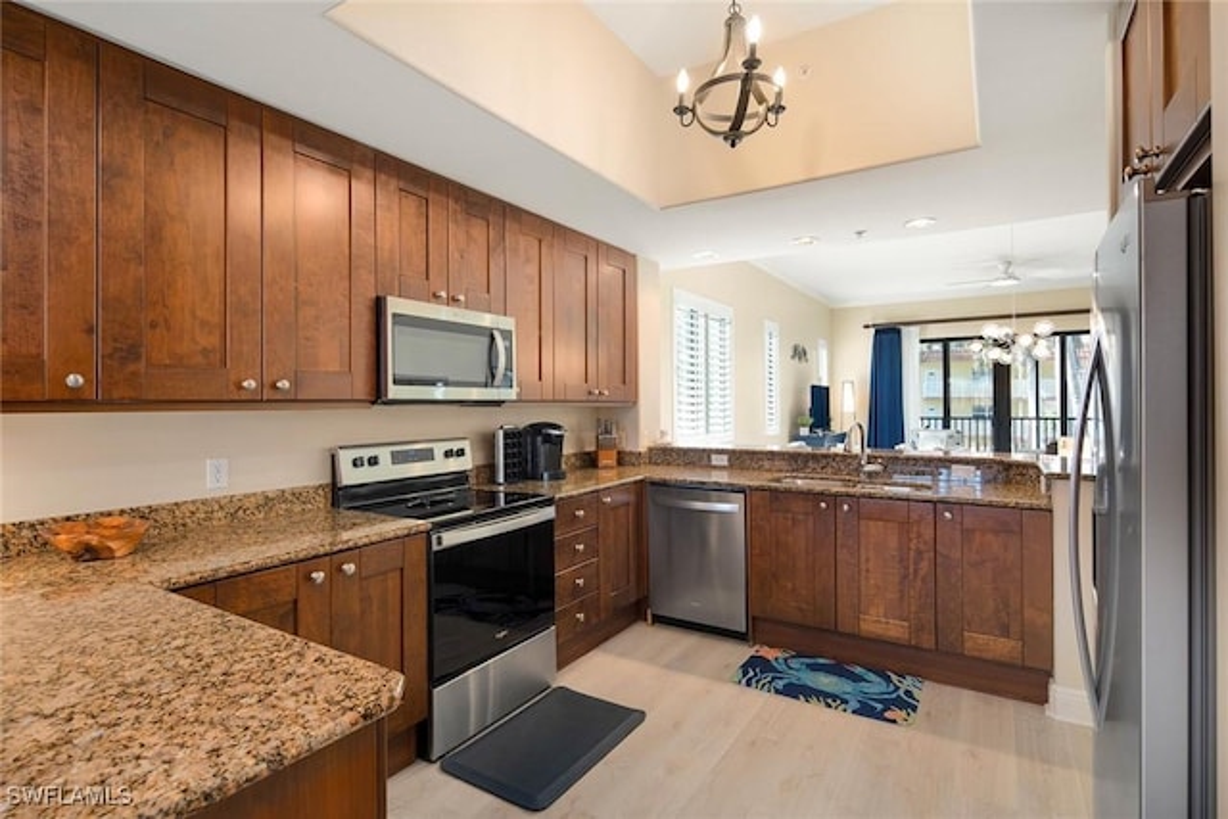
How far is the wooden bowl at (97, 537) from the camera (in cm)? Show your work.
Edges: (44, 536), (148, 527)
True size ≈ 30.1 cm
Apparent size = √((148 - 44)² + (536 - 527)²) = 104 px
Focal length ≈ 610 px
Distance = focal length × true size / apparent size = 610 × 30.1 / 104 = 176.5 cm
